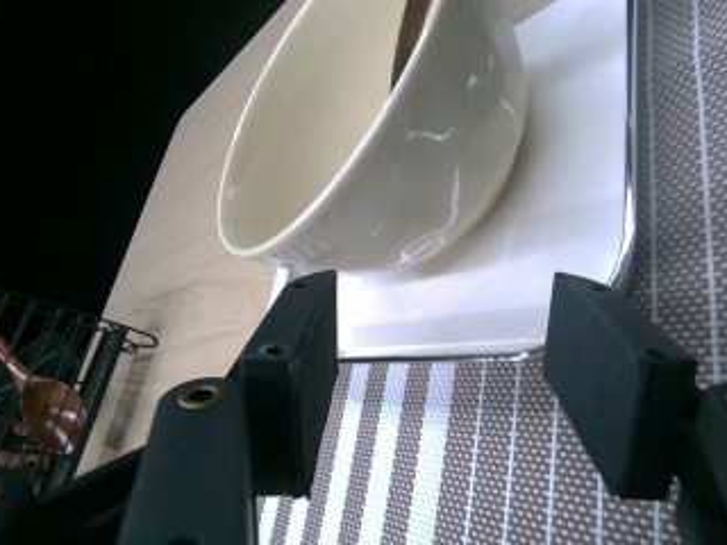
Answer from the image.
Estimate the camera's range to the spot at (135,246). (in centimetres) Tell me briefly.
Roughly 69.1 centimetres from the viewpoint.
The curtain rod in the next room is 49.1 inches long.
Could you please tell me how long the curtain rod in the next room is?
It is 49.1 inches long.
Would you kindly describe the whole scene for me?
A glossy cream bowl with a brown utensil in it sits on a white tray with a dark rim, on a striped woven mat over a light wood surface. A black wire basket holding a brown wooden spoon is at the lower left. Two black gripper fingers reach in from the bottom of the view.
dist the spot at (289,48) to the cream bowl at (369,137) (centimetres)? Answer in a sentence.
It's about 11.3 centimetres.
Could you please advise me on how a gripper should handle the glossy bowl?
Grip it gently by the rim and keep it steady, as it is smooth and may slip or chip.
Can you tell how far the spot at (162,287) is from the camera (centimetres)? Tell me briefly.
About 49.5 centimetres.
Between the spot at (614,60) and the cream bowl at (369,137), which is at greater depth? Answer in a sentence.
The spot at (614,60) is the more distant one.
